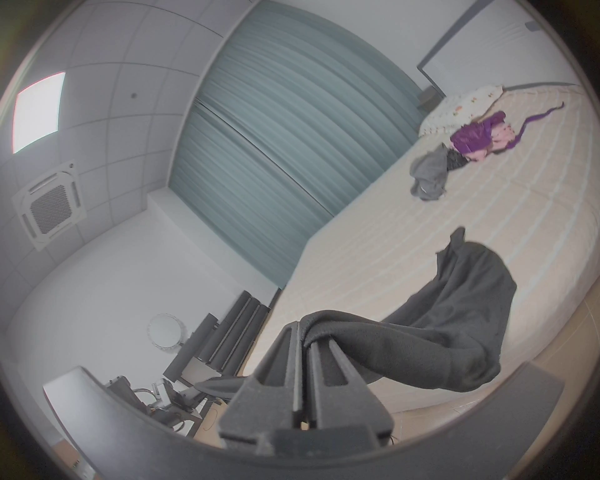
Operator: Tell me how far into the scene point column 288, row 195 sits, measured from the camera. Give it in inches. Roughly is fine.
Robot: 77 in.
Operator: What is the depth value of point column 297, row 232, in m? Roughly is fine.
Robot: 2.17 m.
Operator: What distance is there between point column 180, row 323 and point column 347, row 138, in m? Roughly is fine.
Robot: 3.14 m.
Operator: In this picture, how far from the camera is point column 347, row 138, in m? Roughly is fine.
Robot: 1.45 m.
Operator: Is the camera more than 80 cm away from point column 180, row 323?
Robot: Yes.
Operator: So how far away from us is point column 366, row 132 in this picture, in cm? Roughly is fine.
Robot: 137 cm.
